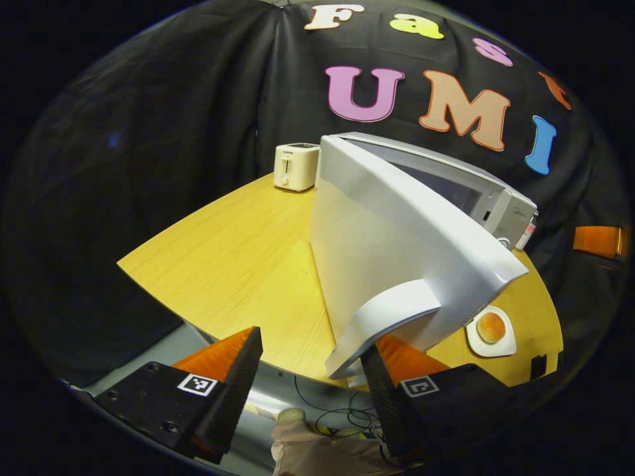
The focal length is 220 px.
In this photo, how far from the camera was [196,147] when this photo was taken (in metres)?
0.604

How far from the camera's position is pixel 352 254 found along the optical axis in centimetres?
21.8

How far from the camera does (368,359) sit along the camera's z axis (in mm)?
112

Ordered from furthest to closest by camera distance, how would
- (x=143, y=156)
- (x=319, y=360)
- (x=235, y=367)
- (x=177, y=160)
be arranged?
(x=177, y=160)
(x=143, y=156)
(x=319, y=360)
(x=235, y=367)

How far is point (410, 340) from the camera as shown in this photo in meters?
0.114

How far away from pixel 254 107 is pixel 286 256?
828mm

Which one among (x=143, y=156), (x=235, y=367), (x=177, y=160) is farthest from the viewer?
(x=177, y=160)

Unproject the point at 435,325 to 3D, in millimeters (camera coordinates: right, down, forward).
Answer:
(66, 55, 95)

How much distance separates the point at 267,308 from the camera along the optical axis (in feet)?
0.979

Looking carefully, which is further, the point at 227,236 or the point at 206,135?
the point at 206,135

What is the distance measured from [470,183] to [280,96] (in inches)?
34.27

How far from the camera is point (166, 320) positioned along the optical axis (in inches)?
28.15

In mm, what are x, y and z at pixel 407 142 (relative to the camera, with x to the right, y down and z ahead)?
(338, -409, 670)

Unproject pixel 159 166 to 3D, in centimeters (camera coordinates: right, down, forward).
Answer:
(-49.3, -25.7, 48.9)

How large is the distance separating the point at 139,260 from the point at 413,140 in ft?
3.032

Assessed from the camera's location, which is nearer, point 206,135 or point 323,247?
point 323,247

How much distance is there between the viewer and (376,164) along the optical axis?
177 millimetres

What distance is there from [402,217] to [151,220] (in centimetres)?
71.3

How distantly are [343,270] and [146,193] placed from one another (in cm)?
63.3

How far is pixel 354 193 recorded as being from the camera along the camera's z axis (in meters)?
0.208

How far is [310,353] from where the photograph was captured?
0.244m

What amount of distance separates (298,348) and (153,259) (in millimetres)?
339

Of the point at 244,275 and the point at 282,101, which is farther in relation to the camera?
the point at 282,101
